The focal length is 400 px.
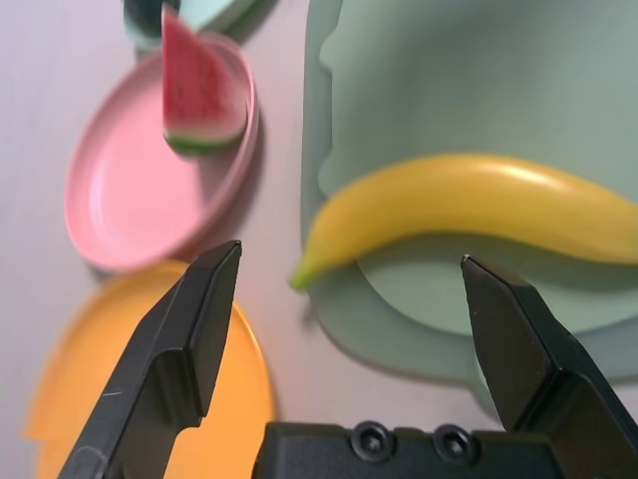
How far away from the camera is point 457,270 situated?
203 millimetres

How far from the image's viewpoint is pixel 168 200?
32.5 centimetres

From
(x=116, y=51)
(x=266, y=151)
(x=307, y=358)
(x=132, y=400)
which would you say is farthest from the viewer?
(x=116, y=51)

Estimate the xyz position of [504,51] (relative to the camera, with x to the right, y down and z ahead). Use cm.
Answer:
(10.8, -11.0, 22.6)

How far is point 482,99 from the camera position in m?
0.224

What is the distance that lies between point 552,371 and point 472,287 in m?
0.043

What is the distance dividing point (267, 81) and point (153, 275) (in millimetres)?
177

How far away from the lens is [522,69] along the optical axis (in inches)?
8.58

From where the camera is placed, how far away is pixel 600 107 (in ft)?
0.636

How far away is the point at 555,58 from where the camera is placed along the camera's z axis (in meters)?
0.211

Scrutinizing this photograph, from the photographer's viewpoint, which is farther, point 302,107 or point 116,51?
point 116,51

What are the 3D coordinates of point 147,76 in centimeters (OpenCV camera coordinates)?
(-15.6, -15.1, 35.7)

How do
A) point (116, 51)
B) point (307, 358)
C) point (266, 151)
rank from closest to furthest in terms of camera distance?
point (307, 358)
point (266, 151)
point (116, 51)

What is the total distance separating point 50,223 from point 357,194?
1.184ft

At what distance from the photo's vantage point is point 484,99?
0.224 metres

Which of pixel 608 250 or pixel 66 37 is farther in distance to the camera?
pixel 66 37

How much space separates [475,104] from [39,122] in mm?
515

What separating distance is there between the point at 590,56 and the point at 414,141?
9.7 cm

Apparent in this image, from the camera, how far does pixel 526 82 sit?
0.215m

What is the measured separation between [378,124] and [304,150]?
0.056 m

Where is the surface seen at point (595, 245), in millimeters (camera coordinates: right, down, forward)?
(114, 2, 161)

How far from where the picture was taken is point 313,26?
1.014 ft

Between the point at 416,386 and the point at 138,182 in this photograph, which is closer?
the point at 416,386
